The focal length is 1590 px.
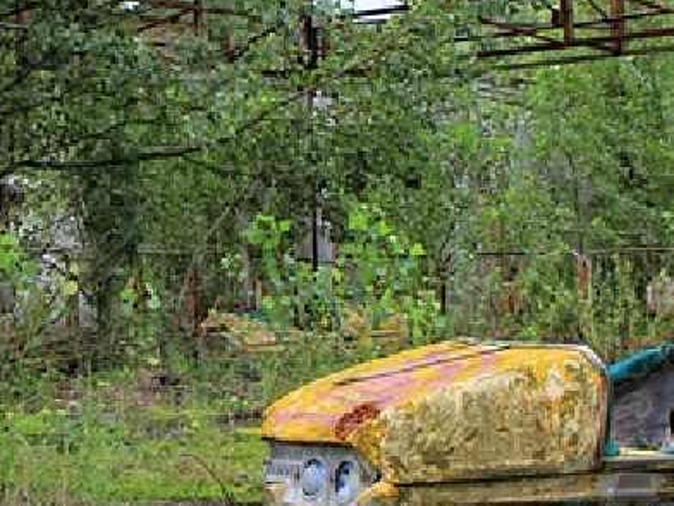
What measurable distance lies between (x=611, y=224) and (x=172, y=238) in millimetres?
3525

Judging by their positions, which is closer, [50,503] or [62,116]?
[50,503]

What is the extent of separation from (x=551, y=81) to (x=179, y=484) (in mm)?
7891

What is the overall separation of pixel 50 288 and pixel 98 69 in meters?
2.21

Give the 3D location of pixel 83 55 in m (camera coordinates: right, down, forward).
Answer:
(-1.35, -1.05, 8.41)

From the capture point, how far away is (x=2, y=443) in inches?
233

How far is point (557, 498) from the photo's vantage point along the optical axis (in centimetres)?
368

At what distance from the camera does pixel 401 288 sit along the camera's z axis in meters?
8.52

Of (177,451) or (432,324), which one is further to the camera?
(432,324)

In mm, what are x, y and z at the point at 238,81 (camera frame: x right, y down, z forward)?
(-560, -969, 9033)

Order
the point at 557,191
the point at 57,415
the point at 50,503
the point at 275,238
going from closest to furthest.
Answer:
the point at 50,503 → the point at 57,415 → the point at 275,238 → the point at 557,191

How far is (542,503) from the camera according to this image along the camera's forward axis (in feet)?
12.0

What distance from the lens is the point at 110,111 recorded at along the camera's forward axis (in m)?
9.25

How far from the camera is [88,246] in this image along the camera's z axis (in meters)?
10.2

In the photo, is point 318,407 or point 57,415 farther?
point 57,415

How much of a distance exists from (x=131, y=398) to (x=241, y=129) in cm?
224

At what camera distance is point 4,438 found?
6.00m

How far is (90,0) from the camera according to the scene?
8.66m

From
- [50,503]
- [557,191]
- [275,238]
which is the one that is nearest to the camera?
[50,503]

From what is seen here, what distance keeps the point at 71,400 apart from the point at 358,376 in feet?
13.4

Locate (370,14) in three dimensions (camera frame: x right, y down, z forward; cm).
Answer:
(25, -183, 1244)

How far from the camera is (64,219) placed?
1027 cm

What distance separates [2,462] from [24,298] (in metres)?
1.08
